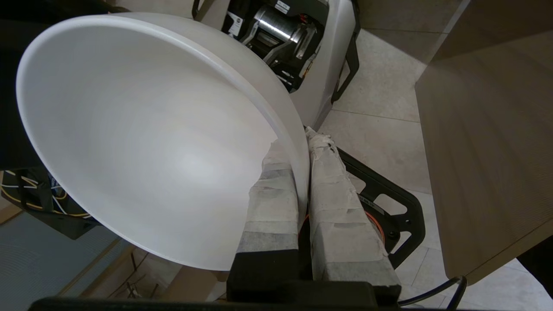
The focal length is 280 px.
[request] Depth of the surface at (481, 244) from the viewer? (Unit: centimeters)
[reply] ~33.5 centimeters
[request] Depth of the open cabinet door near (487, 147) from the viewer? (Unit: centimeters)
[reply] ~41.2 centimeters
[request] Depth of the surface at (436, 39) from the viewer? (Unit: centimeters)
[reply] ~96.8 centimeters
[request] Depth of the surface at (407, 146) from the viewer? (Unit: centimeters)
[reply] ~120.4 centimeters
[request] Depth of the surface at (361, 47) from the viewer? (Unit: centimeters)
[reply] ~105.9 centimeters
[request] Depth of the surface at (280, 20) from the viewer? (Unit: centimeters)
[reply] ~90.6 centimeters
